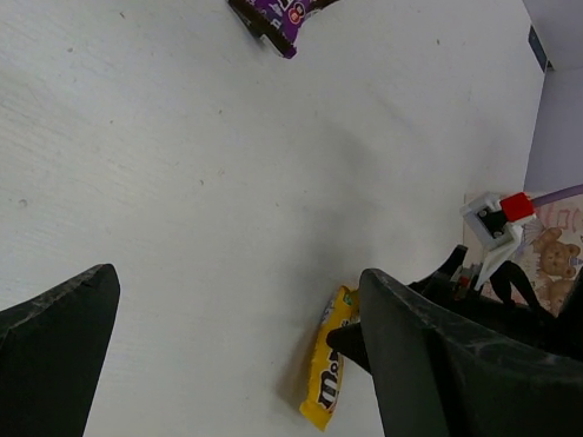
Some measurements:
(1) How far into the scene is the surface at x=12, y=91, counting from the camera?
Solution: Estimated at 24 centimetres.
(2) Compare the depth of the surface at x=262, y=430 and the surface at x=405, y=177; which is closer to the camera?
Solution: Going with the surface at x=262, y=430.
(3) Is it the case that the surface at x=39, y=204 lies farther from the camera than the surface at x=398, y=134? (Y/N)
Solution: N
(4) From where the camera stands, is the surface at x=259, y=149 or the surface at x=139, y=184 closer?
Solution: The surface at x=139, y=184, I think.
